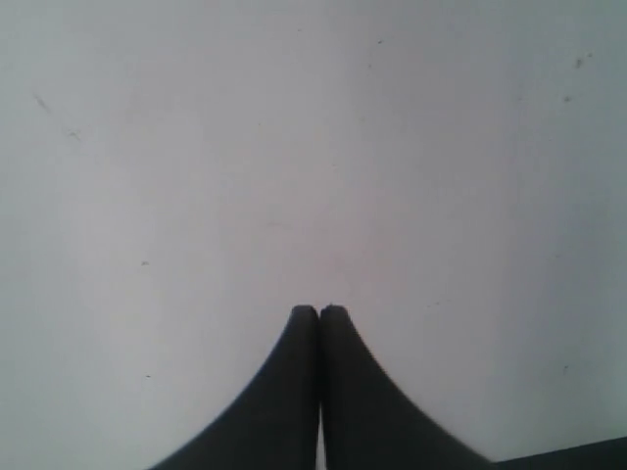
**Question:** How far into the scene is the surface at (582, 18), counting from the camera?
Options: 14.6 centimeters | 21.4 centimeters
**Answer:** 21.4 centimeters

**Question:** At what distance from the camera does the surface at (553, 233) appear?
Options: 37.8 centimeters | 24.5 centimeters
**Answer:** 24.5 centimeters

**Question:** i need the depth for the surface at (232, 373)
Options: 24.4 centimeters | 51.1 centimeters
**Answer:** 24.4 centimeters

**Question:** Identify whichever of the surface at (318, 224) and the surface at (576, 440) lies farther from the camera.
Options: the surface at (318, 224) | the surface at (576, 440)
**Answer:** the surface at (576, 440)

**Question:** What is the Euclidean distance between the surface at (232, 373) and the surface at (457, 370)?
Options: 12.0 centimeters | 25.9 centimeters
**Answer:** 12.0 centimeters

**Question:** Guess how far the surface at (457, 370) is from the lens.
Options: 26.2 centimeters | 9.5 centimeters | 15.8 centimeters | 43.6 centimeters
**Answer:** 26.2 centimeters

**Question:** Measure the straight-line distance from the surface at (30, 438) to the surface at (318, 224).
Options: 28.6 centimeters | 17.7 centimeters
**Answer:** 17.7 centimeters

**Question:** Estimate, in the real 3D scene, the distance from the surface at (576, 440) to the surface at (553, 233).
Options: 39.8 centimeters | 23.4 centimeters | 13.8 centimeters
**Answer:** 13.8 centimeters

